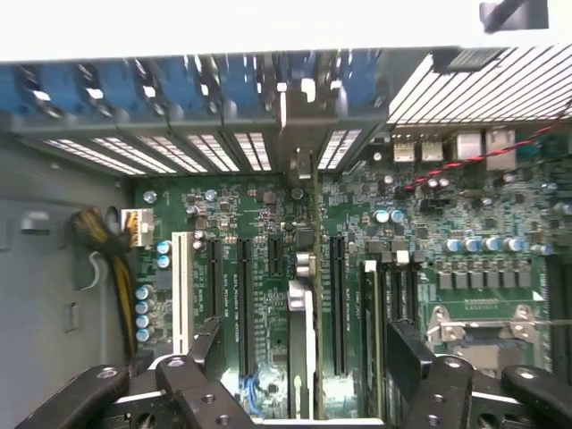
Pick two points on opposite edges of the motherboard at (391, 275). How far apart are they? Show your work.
True size ~ 27.5 cm
Endpoints: (139, 285), (546, 270)
Apparent size = sqrt((546 - 139)**2 + (285 - 270)**2) = 407 px
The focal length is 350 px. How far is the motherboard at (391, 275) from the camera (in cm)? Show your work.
Distance = focal length * true size / apparent size = 350 * 27.5 / 407 = 23.6 cm
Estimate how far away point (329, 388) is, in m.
0.231
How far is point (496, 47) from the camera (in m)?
0.093
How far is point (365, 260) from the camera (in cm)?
22.0
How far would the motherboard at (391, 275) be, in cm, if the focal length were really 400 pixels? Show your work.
Distance = focal length * true size / apparent size = 400 * 27.5 / 407 = 27.0 cm
